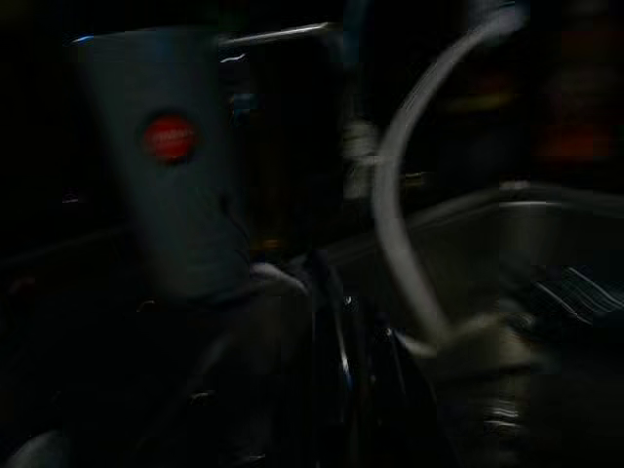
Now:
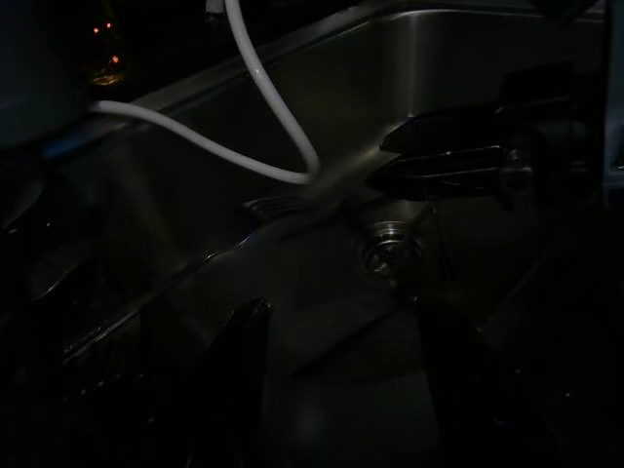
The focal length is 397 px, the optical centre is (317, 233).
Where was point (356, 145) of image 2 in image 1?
[482, 302]
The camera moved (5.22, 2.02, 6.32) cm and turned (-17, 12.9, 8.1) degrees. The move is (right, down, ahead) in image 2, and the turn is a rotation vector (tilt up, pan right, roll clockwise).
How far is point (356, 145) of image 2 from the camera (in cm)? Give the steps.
Same point in image 1: (482, 302)
Lens distortion: small
With the camera's turn undone = (482, 302) rotated by (17, -12.9, -8.1) degrees = (384, 166)
Disparity in x = 384 - 356 = 28 px
Pixels from centre = 384 - 317 = 67 px
Depth = (focal length × move right - pixels from centre × move ahead) / disparity = (397 × 5.22 - 67 × 6.32) / 28 = (2072.34 - 423.44) / 28 = 1648.9 / 28 = 58.9 cm
